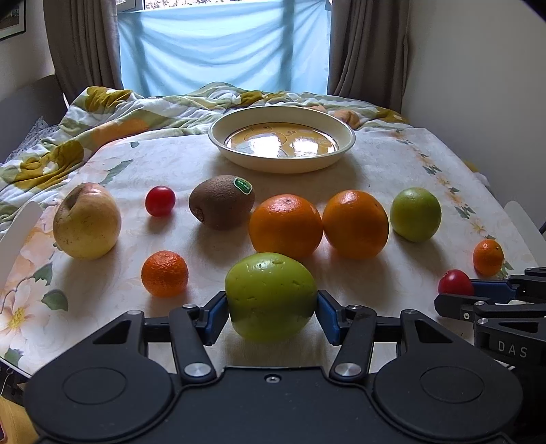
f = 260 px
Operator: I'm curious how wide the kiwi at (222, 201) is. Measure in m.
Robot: 0.057 m
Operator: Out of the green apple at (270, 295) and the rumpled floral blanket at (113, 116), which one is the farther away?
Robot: The rumpled floral blanket
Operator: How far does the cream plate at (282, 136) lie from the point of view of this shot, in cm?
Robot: 35.4 cm
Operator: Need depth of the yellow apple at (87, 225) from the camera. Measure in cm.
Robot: 16.5 cm
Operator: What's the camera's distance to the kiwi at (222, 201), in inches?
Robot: 8.0 in
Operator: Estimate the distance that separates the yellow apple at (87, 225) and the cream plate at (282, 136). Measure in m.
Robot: 0.286 m
